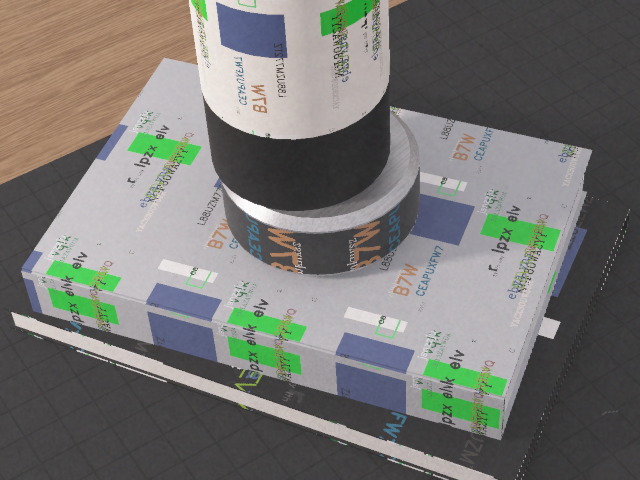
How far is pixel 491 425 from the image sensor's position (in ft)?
1.876

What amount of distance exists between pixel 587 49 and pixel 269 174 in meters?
0.261

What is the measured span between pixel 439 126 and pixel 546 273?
0.329ft

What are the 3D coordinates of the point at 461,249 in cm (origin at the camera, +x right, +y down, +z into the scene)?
(6.0, 0.4, 61.0)

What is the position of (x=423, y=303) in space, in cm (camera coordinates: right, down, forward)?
(4.3, 2.6, 59.1)

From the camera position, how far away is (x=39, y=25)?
6.293 feet

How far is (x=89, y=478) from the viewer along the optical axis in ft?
1.937

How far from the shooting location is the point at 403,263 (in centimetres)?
60.6

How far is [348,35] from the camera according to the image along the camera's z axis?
52.4cm

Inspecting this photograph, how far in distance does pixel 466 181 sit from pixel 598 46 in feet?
0.546

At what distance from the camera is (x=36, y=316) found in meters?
0.633

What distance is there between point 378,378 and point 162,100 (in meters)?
0.190

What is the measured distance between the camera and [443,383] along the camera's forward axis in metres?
0.564

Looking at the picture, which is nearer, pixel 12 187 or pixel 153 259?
pixel 153 259

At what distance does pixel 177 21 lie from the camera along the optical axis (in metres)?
1.910

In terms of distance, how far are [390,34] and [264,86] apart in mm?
254

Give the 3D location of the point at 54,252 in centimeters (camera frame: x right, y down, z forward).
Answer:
(-11.5, 0.5, 62.0)

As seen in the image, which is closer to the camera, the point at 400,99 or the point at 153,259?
the point at 153,259

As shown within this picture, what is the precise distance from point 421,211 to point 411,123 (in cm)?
5.7

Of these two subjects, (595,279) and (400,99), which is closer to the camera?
(595,279)

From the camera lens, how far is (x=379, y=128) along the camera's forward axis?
57.5 cm
